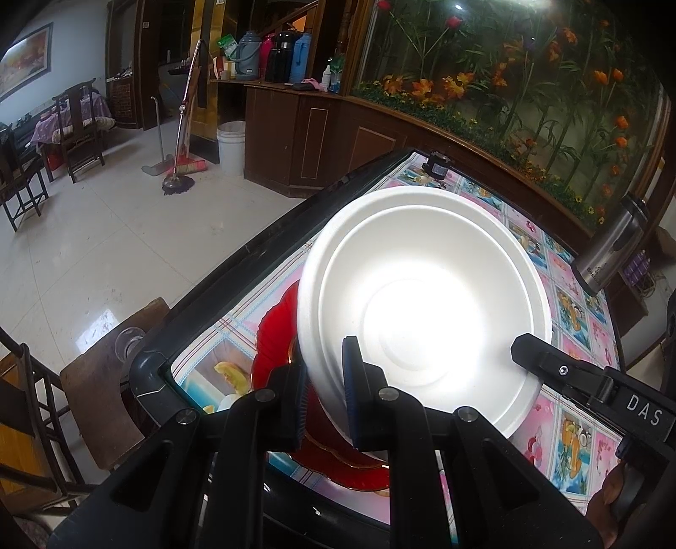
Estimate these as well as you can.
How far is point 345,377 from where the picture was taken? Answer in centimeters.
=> 9
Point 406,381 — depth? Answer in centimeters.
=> 14
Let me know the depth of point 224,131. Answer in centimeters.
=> 158
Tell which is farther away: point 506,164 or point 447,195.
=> point 506,164
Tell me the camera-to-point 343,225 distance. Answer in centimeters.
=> 13
